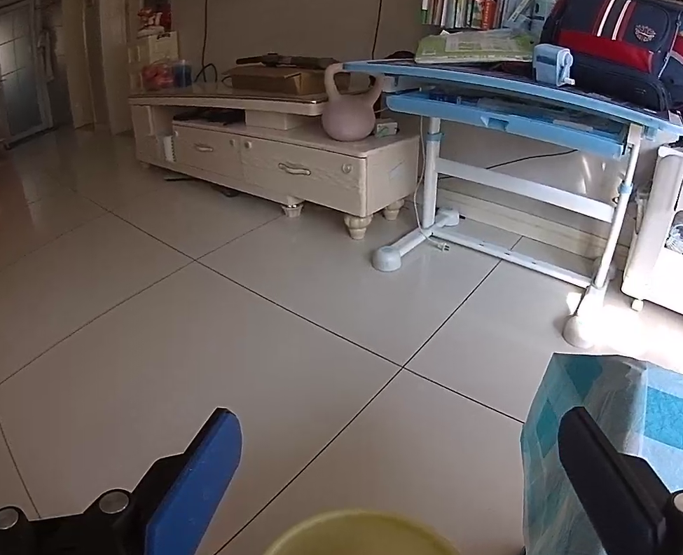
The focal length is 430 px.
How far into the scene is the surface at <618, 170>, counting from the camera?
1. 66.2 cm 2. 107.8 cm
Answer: 2.
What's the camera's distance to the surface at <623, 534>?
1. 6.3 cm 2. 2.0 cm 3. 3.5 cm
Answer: 1.
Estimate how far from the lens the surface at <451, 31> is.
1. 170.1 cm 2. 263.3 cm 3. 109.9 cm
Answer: 3.
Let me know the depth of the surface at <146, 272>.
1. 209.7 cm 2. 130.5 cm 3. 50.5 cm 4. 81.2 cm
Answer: 2.
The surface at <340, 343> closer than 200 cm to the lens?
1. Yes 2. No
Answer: 1.
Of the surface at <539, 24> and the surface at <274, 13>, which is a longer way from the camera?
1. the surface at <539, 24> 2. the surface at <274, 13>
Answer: 2.
